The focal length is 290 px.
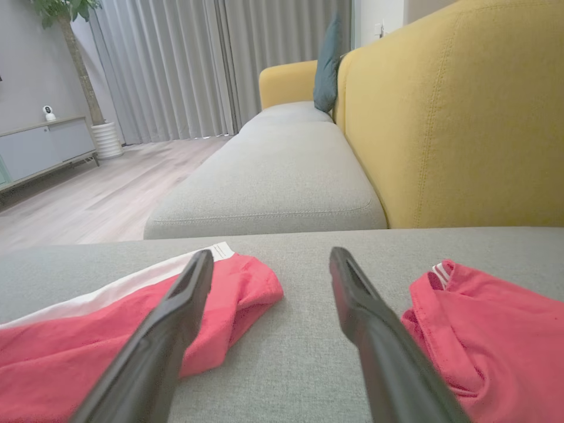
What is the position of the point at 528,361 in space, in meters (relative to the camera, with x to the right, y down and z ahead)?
(0.148, 0.089, 0.167)

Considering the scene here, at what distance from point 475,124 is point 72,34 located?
380.2 centimetres

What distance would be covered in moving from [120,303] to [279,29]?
375.2 cm

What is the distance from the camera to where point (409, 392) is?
57 mm

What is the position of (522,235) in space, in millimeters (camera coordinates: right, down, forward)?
(331, 33, 404)

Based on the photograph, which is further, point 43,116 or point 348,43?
point 348,43

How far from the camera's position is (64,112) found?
116.89 inches

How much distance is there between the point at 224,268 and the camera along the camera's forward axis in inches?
12.86

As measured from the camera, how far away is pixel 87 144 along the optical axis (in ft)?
9.182

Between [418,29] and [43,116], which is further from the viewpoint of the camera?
[43,116]

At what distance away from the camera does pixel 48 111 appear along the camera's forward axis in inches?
107.03

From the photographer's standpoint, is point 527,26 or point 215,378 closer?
point 215,378

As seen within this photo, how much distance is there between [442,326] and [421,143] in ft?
1.273

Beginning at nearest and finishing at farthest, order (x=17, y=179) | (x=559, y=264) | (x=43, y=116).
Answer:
(x=559, y=264)
(x=17, y=179)
(x=43, y=116)

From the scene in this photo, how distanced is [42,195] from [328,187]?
98.57 inches

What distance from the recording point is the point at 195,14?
131.32 inches

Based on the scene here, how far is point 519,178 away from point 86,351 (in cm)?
62.0

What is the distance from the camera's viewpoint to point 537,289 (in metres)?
0.282

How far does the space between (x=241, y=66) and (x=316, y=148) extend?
3028mm

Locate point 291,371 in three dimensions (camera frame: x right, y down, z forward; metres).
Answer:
(0.007, 0.126, 0.218)

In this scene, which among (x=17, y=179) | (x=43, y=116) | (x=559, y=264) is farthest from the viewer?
(x=43, y=116)

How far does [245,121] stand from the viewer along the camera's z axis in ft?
12.338

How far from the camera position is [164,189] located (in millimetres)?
1971
